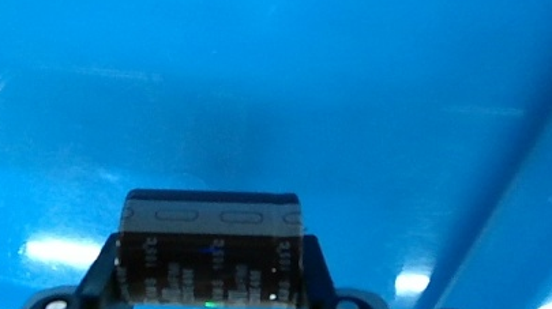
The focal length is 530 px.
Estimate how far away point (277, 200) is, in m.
0.154
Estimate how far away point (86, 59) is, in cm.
17.5
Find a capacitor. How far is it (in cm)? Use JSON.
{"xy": [210, 249], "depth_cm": 13.8}
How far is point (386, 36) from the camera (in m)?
0.163
